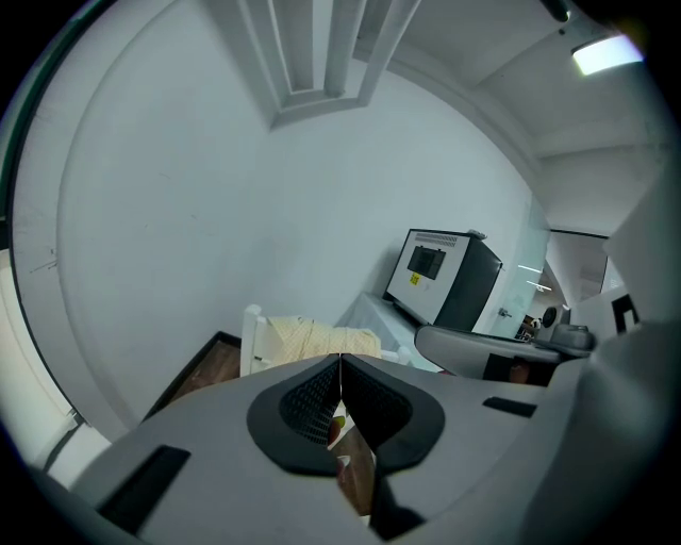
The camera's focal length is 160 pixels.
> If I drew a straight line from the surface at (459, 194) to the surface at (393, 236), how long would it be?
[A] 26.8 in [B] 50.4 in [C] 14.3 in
A
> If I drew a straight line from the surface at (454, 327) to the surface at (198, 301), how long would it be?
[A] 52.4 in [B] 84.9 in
A
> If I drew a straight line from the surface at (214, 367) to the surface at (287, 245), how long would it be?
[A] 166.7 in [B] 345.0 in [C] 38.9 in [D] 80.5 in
C
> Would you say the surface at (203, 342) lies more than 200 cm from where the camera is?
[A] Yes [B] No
B
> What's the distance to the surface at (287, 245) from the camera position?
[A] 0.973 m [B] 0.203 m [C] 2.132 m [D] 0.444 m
A
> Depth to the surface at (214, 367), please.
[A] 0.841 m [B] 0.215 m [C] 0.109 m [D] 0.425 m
A
